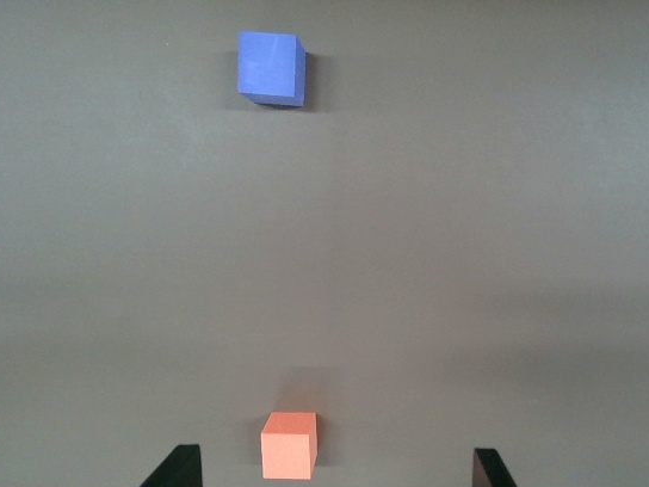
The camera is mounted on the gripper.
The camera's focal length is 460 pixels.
how far up or down should you move the gripper, in its own frame, to line up on the blue block seen at (271,59)? Up 0.259 metres
Please report the left/right offset of the orange block seen at (288,436) from the gripper. Left 0.089 metres
Could you tell me how far to the left or right the blue block seen at (271,59) is from the fingers? Left 0.090 metres
